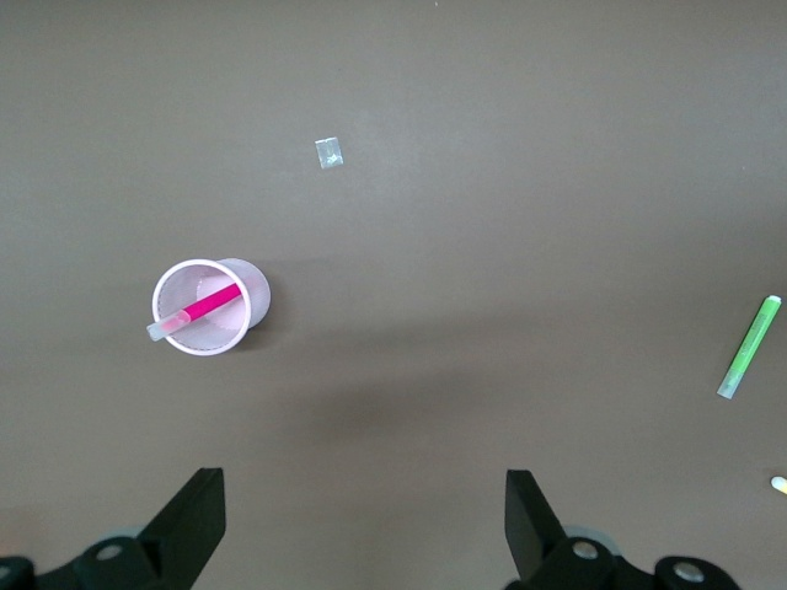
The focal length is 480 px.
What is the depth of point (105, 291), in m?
0.526
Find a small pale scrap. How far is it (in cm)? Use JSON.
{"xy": [328, 150], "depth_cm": 51.0}
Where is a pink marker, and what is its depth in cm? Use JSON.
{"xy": [181, 318], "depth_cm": 44.0}
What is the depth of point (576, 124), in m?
0.516
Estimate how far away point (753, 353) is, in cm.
55.7
